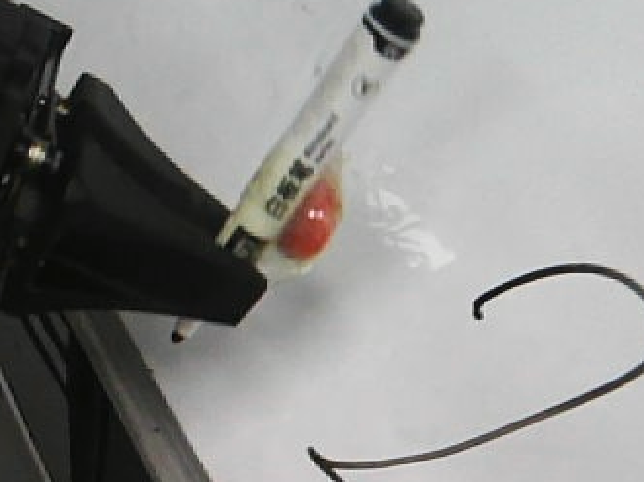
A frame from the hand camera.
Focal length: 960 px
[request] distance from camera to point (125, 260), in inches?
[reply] ~10in
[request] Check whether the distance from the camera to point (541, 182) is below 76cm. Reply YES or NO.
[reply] YES
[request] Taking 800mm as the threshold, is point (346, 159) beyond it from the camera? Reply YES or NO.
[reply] NO
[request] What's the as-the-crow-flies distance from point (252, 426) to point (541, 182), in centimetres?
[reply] ~14cm
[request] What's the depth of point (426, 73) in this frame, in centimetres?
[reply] ~36cm
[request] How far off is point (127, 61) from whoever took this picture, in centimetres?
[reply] ~45cm
